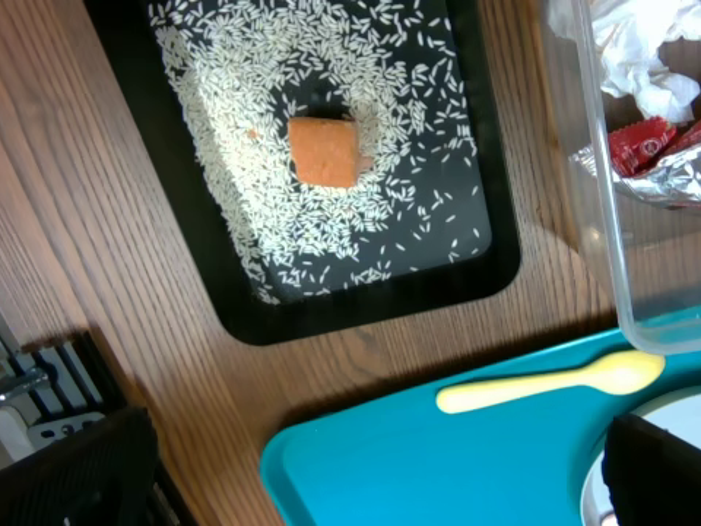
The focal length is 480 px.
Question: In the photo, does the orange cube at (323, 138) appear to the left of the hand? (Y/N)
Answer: Y

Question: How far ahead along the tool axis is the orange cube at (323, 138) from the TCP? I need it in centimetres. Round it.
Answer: 20 centimetres

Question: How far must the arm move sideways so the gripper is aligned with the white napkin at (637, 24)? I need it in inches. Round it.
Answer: Right: 5 inches

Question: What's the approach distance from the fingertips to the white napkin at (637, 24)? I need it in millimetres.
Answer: 178 millimetres

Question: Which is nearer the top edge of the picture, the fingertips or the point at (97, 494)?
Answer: The fingertips

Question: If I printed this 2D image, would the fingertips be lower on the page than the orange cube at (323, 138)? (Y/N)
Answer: Y

